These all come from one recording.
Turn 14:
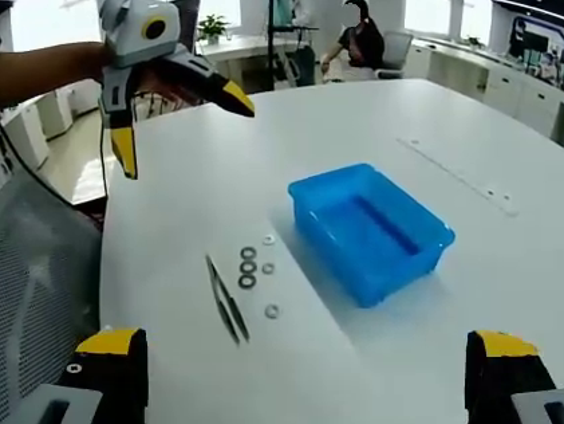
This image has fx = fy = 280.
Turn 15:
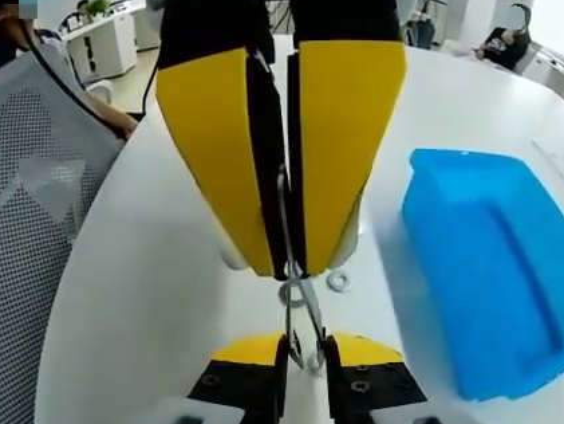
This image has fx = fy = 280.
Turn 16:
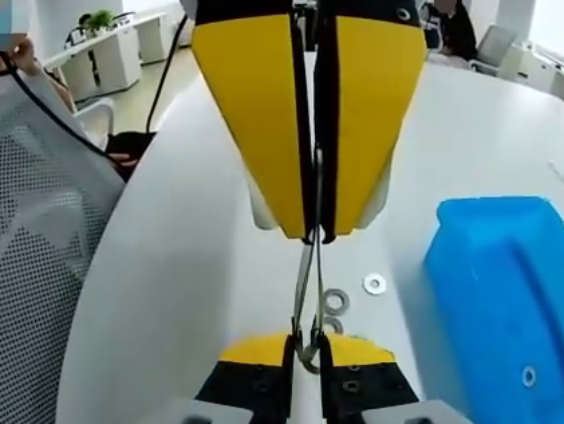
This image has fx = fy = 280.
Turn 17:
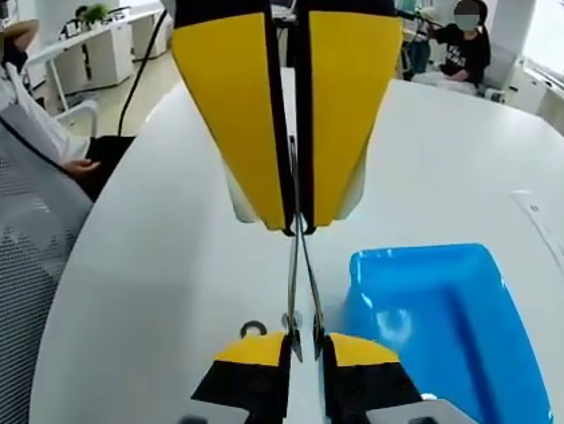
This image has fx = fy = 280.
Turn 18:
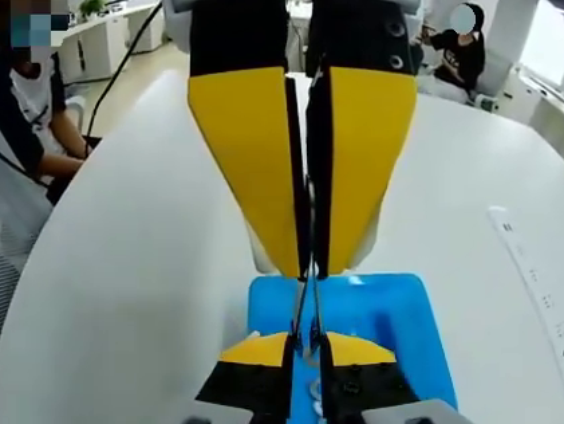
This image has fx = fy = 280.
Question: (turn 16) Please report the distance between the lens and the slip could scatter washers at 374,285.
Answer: about 181 millimetres

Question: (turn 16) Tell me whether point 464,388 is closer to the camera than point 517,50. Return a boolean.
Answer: true

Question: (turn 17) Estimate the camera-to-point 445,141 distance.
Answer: about 415 millimetres

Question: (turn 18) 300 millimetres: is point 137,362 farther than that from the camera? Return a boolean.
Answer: false

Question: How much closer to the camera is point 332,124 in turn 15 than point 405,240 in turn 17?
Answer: 213 millimetres

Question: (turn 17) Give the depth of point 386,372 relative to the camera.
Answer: about 71 millimetres

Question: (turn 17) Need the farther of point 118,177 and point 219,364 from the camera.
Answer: point 118,177

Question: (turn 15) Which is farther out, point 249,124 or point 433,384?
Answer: point 433,384

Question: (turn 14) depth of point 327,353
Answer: about 226 millimetres

